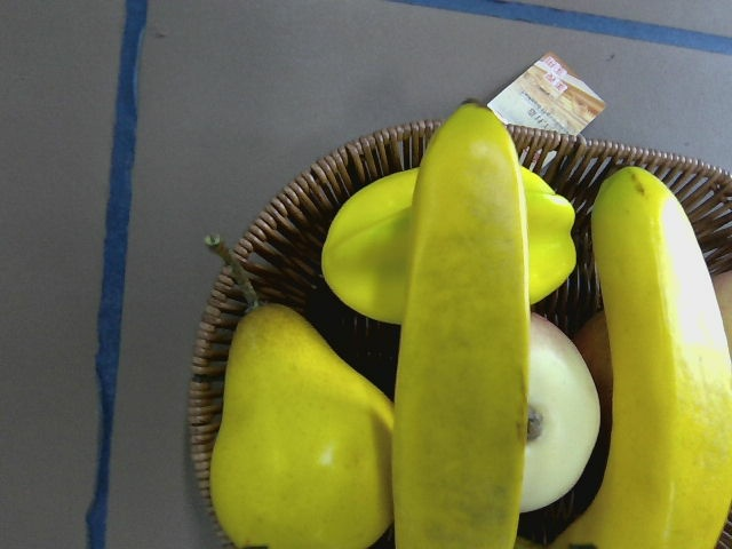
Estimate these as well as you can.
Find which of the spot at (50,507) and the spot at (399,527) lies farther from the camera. the spot at (50,507)
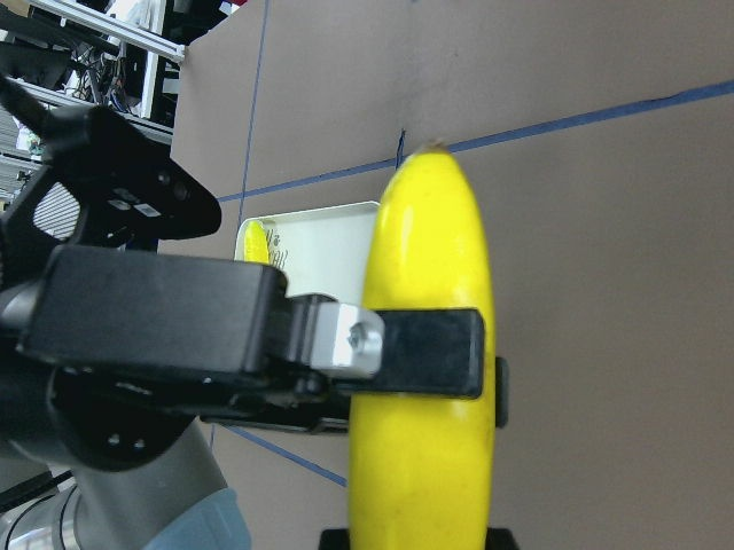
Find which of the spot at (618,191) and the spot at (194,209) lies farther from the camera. the spot at (618,191)
